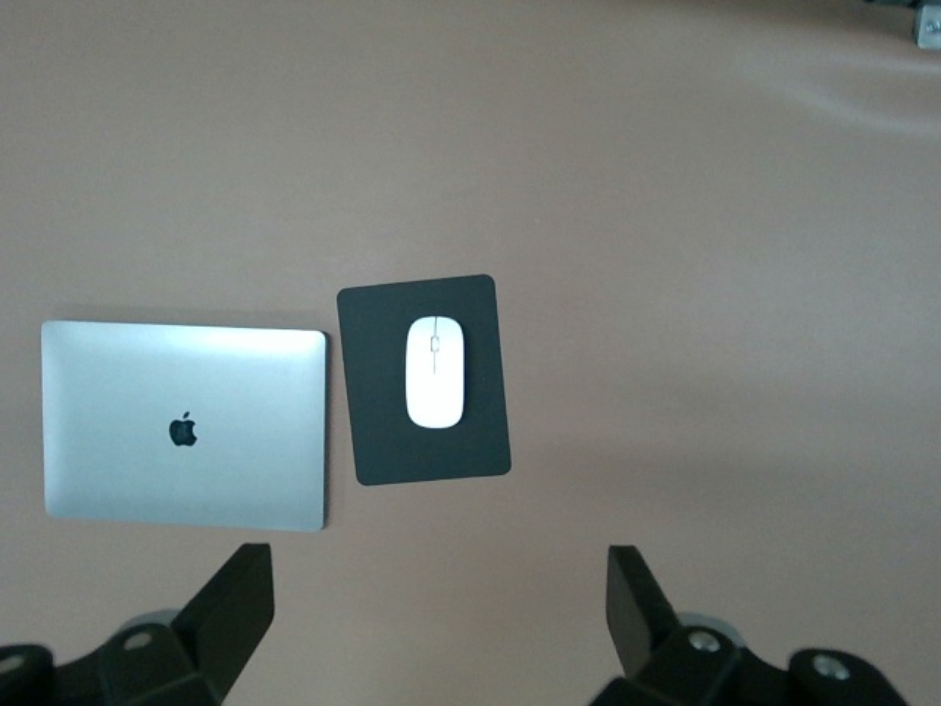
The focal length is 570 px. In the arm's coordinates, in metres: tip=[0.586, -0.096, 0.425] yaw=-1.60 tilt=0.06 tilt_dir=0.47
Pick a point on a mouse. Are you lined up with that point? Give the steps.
Mouse: pixel (435, 337)
Spot straight below the gripper: (478, 405)
Offset right in the image ~ -0.041 m
Offset up in the image ~ 0.071 m
Image right, in the arm's axes = (cos(yaw), sin(yaw)) = (cos(-1.60), sin(-1.60)) = (-0.029, -1.000)
Image up, in the arm's axes = (-sin(yaw), cos(yaw)) = (1.000, -0.029)
Move = offset right * image right + offset up * image up = -0.041 * (-0.029, -1.000) + 0.071 * (1.000, -0.029) = (0.072, 0.039) m
Goal = tip + move = (0.586, -0.096) + (0.072, 0.039) = (0.658, -0.057) m
Distance to move = sqrt(0.072**2 + 0.039**2) = 0.082 m
Lined up (within 0.02 m)? 0.082 >= 0.02, so no
